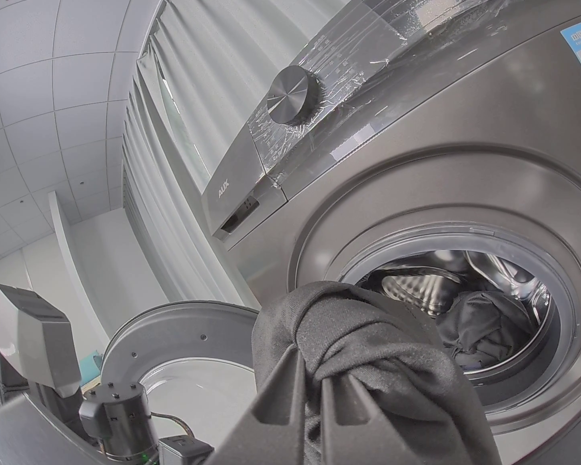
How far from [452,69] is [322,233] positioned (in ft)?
0.68

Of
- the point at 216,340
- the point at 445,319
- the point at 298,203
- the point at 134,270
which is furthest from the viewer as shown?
the point at 134,270

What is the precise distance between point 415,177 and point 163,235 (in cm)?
232.9

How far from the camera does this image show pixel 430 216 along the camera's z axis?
164 mm

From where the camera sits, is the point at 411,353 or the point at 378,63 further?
the point at 378,63

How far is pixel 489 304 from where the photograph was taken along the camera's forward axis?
0.873ft

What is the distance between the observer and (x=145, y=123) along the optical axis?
152.4 cm

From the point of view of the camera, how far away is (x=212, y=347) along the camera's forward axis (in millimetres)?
285

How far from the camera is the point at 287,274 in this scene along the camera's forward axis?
0.31m

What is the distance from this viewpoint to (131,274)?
134.48 inches

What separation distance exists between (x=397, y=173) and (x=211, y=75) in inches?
52.13

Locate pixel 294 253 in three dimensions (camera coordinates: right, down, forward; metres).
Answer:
(0.005, 0.028, 0.283)

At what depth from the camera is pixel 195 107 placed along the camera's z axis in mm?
1164

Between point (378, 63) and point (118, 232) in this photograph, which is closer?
point (378, 63)

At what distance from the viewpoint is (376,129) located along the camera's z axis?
156 millimetres

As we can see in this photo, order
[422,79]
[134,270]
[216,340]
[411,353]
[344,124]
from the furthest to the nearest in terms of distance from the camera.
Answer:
1. [134,270]
2. [216,340]
3. [344,124]
4. [422,79]
5. [411,353]

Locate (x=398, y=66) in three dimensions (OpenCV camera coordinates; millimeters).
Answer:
(80, -128, 120)

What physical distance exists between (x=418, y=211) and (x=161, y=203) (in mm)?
2004

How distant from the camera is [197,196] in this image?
1353 mm

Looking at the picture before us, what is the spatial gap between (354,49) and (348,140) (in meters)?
0.08

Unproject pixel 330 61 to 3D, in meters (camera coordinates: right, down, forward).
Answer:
(0.034, -0.156, 0.155)

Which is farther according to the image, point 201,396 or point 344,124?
point 201,396

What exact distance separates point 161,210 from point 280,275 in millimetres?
1876
